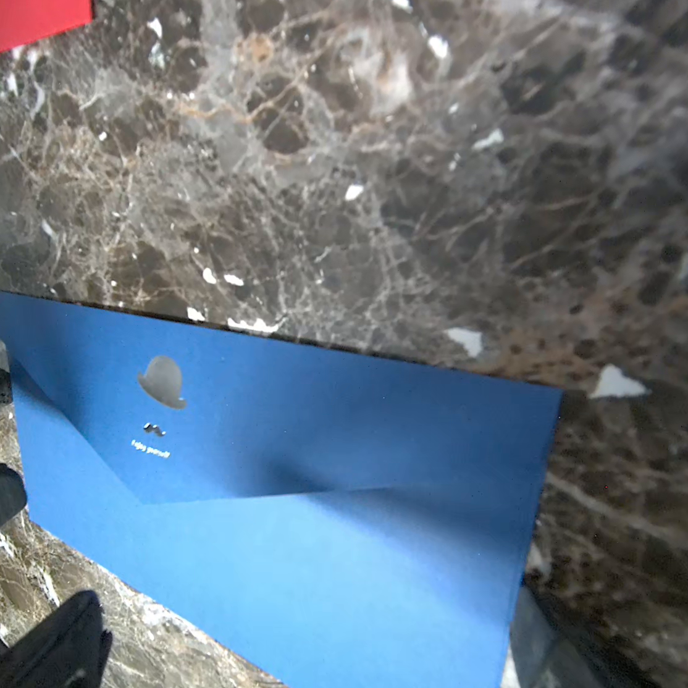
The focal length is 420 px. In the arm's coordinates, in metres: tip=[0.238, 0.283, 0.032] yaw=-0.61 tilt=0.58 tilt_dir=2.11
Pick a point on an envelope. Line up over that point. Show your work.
Envelope: pixel (297, 502)
Going straight down, the gripper lands at: (354, 547)
Offset right in the image ≈ -0.018 m
Offset up in the image ≈ 0.007 m
Image right, in the arm's axes = (cos(yaw), sin(yaw)) = (cos(-0.61), sin(-0.61)) = (0.820, -0.573)
Image up, in the arm's axes = (-sin(yaw), cos(yaw)) = (0.573, 0.820)
Move = offset right · image right + offset up · image up = -0.018 · (0.820, -0.573) + 0.007 · (0.573, 0.820) = (-0.011, 0.016) m
Target = tip + move = (0.238, 0.283) + (-0.011, 0.016) = (0.227, 0.299) m
Length of the move = √((-0.011)² + 0.016²) = 0.019 m
Already lined up (within 0.02 m)? 0.019 < 0.02, so yes
